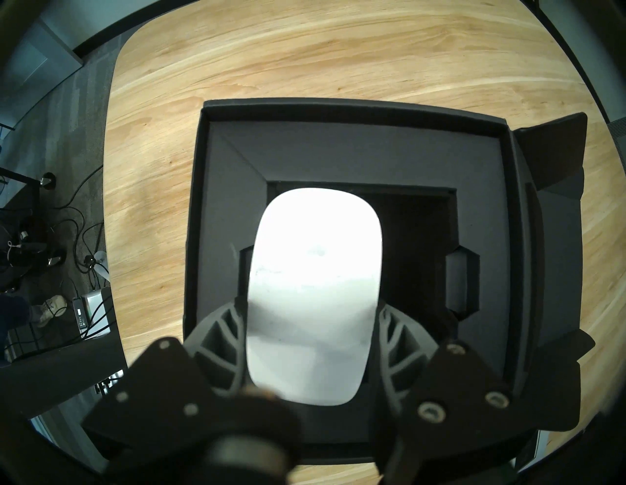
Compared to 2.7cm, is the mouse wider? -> Yes
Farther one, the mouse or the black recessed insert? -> The black recessed insert
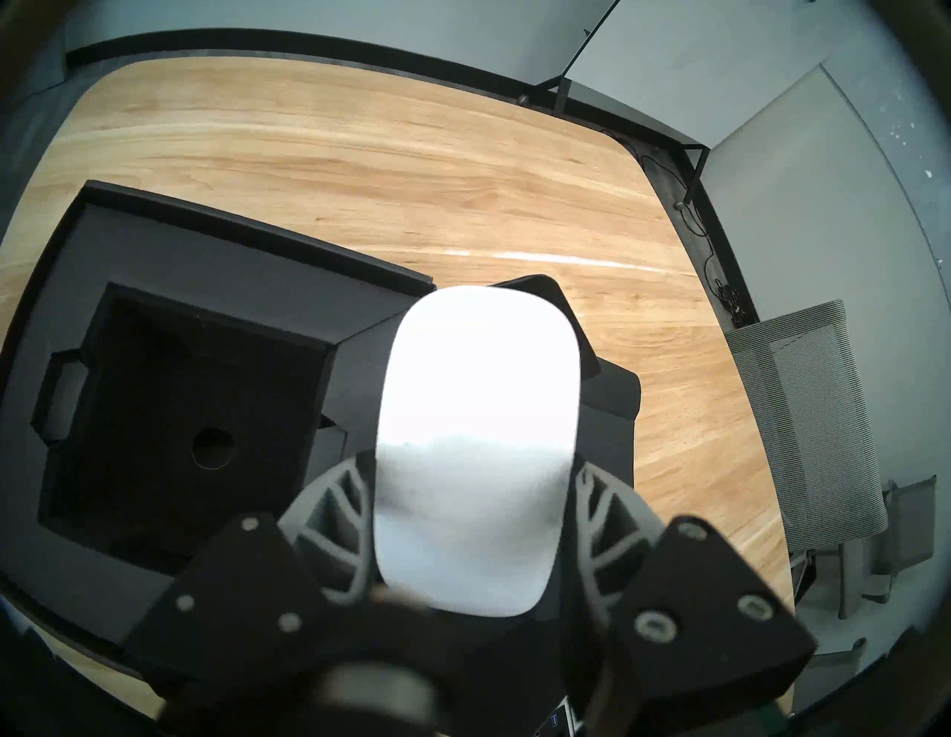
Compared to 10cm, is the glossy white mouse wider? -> No
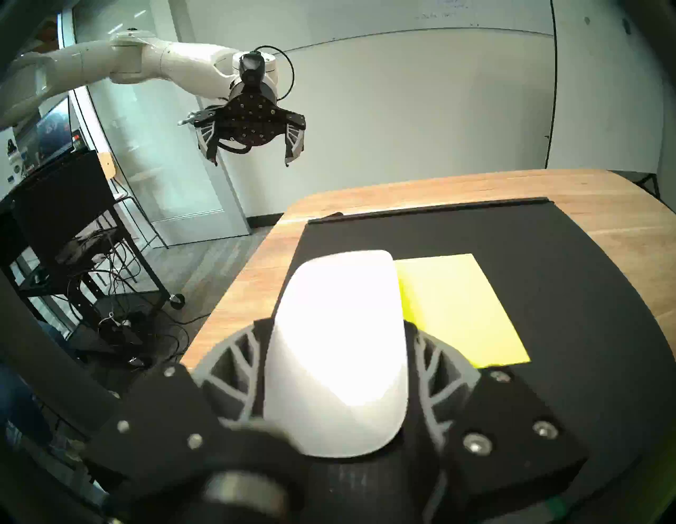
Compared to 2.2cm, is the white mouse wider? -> Yes
